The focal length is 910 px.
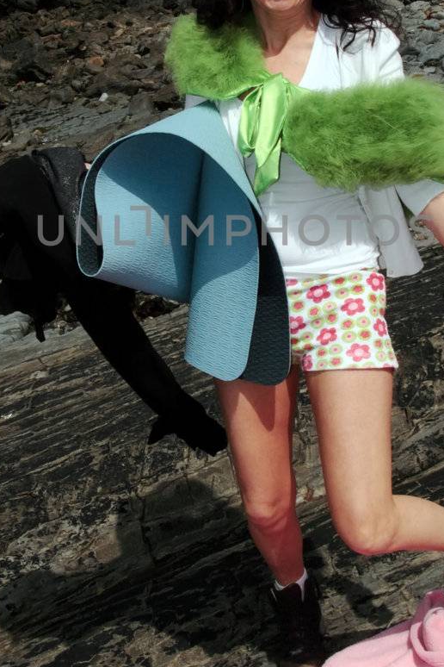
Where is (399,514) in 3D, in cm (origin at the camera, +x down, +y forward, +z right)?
(49, 258, 49)

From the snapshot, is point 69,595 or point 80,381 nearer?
point 69,595

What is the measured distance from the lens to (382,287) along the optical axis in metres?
2.64

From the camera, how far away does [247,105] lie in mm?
2590

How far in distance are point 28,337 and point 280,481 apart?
379 centimetres

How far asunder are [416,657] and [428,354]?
1577mm

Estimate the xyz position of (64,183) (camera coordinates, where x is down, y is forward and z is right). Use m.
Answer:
(-0.45, 2.71, -0.47)

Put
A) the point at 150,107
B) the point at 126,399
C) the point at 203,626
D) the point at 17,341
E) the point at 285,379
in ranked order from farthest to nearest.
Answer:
1. the point at 150,107
2. the point at 17,341
3. the point at 126,399
4. the point at 203,626
5. the point at 285,379

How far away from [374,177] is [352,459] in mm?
771

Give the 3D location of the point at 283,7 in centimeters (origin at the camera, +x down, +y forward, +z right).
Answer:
(-95, 258, 18)

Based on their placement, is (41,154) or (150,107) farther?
(150,107)

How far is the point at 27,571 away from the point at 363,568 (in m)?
1.27

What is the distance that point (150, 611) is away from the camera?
11.5ft

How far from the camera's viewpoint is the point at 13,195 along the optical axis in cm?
271

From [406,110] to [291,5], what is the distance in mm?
466

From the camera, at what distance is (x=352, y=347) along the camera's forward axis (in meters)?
2.52

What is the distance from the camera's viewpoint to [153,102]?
1310cm

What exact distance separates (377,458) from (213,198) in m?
0.85

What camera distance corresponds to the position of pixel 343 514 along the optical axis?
2.54 meters

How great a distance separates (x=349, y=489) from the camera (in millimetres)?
2522

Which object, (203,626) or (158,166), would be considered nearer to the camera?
(158,166)

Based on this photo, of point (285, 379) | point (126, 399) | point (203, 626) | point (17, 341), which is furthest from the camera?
point (17, 341)

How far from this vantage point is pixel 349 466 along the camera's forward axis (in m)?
2.53
